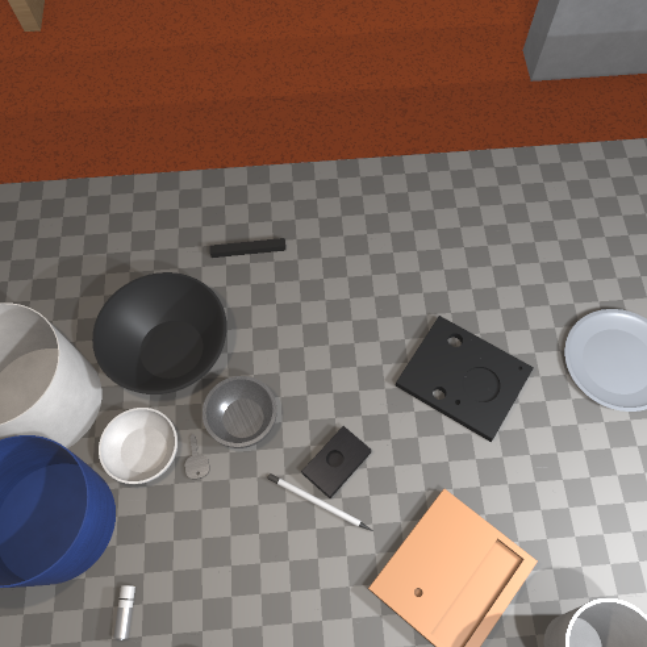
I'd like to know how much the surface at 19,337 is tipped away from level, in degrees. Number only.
90
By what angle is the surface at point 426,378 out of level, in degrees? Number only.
0
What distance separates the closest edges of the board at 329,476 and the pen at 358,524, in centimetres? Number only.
0.6
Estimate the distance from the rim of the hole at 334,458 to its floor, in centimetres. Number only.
1.3
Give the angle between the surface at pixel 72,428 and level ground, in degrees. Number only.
90
